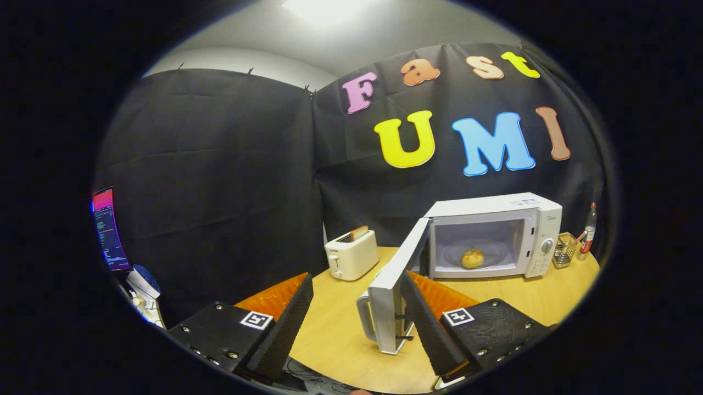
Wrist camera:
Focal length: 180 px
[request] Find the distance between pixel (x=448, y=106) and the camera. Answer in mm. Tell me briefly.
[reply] The camera is separated from pixel (x=448, y=106) by 654 millimetres.
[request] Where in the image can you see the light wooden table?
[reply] (x=340, y=335)
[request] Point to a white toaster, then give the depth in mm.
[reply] (x=352, y=255), 556 millimetres
